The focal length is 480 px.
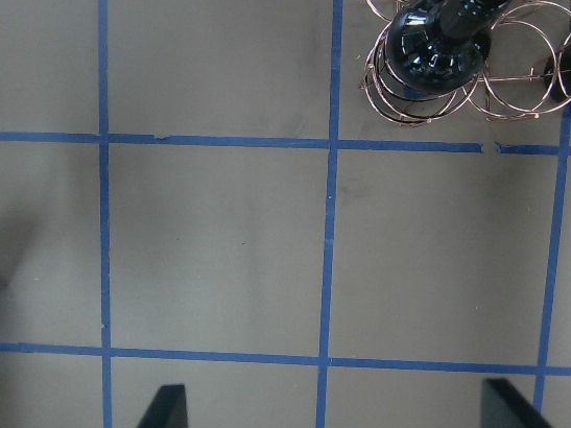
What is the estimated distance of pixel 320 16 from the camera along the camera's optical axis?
0.489 metres

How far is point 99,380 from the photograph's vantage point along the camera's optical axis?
0.558m

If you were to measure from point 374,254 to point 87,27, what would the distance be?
0.385 m

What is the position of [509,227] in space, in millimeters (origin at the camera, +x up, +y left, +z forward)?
(-14, -238, 505)

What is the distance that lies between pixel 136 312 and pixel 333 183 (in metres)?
0.262

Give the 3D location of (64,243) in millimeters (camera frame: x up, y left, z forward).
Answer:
(-33, 244, 539)

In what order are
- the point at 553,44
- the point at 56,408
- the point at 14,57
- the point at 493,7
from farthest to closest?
the point at 56,408, the point at 14,57, the point at 553,44, the point at 493,7

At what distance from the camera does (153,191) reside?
0.525 meters

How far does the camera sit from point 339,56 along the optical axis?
1.619ft

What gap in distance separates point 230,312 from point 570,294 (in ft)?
1.211

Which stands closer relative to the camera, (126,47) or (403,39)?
(403,39)

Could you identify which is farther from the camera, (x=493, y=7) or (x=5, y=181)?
(x=5, y=181)

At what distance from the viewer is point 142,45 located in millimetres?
505

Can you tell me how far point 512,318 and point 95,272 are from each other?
1.508 ft

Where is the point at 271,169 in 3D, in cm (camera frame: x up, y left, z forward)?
(4.7, 1.4, 51.3)

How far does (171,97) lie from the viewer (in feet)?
1.673

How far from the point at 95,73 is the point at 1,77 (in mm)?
103

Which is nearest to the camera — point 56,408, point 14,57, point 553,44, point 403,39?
point 403,39

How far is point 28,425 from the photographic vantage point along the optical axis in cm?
57.1

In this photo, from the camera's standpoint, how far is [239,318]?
0.537m

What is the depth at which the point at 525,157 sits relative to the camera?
494 millimetres

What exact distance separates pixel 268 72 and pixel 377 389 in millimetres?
366

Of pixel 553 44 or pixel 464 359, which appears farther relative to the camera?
pixel 464 359
